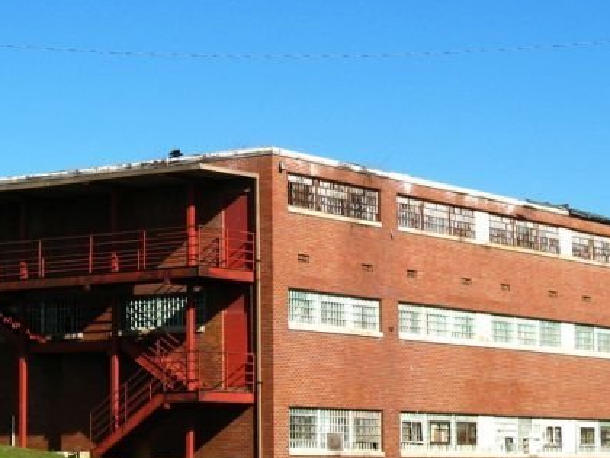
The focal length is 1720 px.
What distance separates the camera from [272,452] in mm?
51051

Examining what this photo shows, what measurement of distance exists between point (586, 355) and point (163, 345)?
20204 millimetres

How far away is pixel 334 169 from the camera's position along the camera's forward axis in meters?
54.2

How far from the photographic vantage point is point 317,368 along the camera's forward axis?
5291 cm

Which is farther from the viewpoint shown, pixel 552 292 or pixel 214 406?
pixel 552 292

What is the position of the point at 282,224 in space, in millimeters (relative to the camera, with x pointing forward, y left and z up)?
(51789, 679, 131)

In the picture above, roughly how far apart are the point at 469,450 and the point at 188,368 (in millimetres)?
12662

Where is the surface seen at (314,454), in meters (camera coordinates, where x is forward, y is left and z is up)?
(52.72, -0.28, -6.89)

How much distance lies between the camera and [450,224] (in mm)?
59567

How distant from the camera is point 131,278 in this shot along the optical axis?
169 ft

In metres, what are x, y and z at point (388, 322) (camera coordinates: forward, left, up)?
(56.17, -2.71, -3.03)

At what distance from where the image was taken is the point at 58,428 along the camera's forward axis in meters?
55.0

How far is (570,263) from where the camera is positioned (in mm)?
65450

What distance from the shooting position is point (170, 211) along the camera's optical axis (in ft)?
174

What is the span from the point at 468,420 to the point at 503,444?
217 centimetres

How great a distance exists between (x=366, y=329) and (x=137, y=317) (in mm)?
7445

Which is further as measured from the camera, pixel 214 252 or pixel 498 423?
pixel 498 423

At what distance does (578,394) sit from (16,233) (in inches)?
882

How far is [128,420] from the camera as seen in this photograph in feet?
170

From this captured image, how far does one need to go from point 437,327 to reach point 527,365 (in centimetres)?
552
